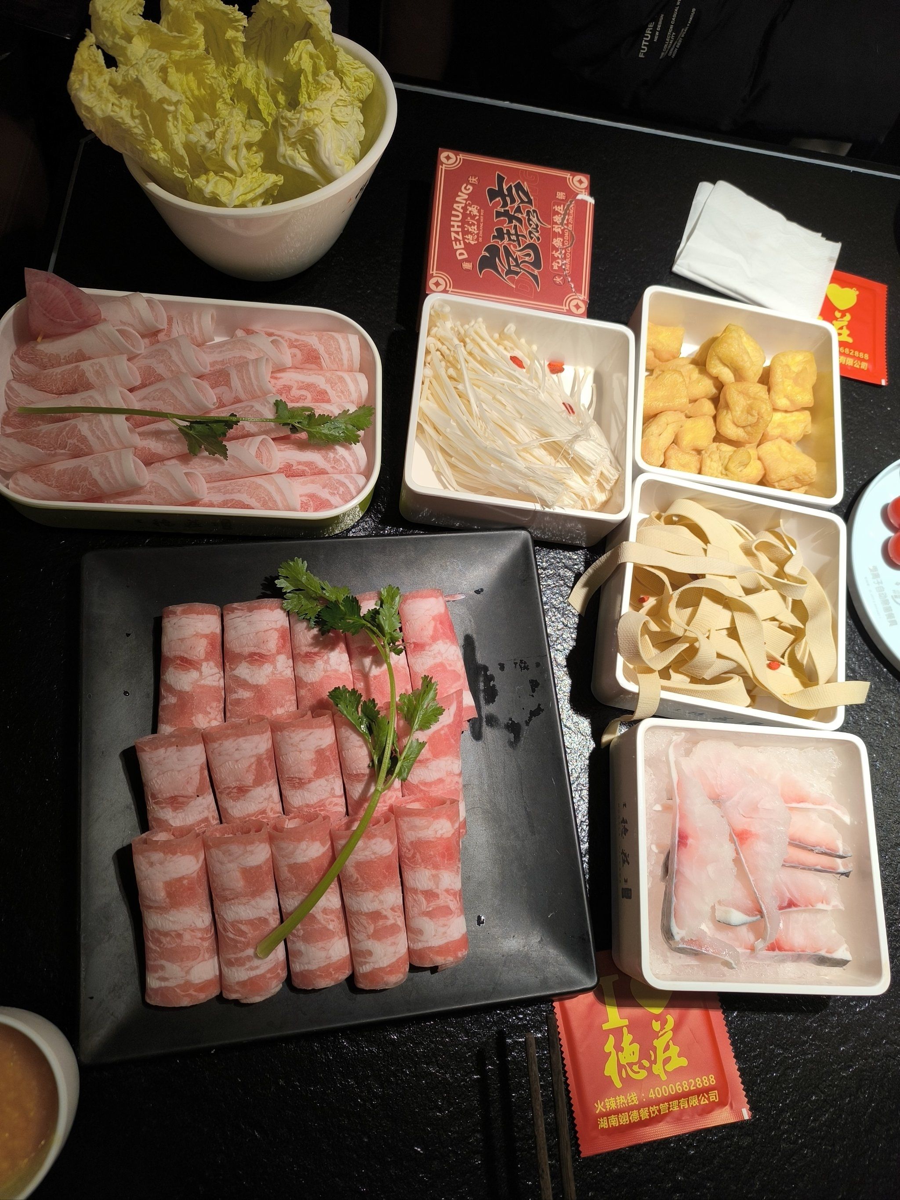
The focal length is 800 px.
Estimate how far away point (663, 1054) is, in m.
0.450
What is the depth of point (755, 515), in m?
0.484
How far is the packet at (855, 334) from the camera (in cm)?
62.6
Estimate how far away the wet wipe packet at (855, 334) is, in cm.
62.6
